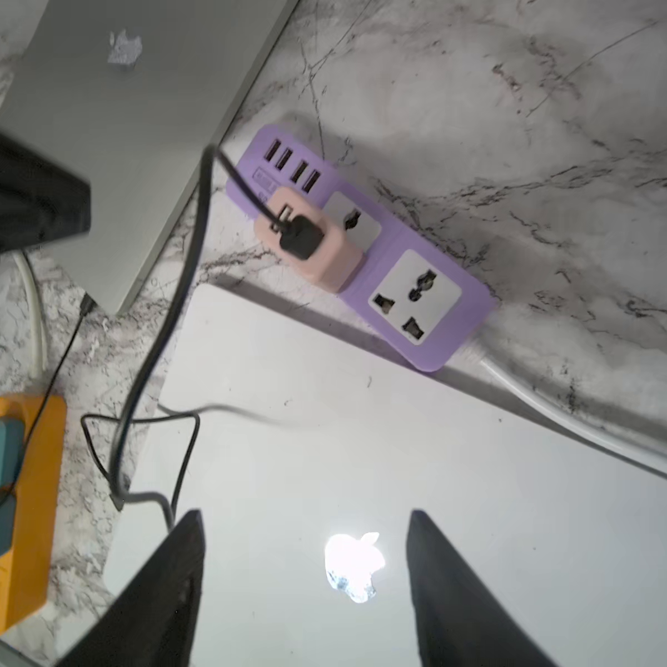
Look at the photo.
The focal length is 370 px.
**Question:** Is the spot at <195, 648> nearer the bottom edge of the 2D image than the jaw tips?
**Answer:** yes

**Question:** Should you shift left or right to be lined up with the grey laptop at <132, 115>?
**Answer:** left

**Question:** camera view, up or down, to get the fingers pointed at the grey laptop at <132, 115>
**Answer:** up

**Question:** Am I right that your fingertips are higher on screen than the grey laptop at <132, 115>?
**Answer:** no

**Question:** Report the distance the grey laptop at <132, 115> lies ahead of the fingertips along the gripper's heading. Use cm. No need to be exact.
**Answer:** 25 centimeters

